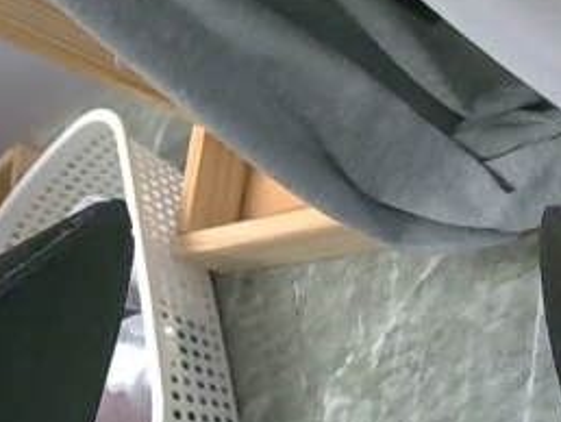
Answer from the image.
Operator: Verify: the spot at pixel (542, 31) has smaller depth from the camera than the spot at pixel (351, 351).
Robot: yes
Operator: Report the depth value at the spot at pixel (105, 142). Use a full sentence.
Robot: Relative to the camera, the spot at pixel (105, 142) sits at a depth of 72.6 cm.
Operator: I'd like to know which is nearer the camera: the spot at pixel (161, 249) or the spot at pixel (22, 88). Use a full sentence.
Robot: Between the spot at pixel (161, 249) and the spot at pixel (22, 88), the one closer to the camera is the spot at pixel (161, 249).
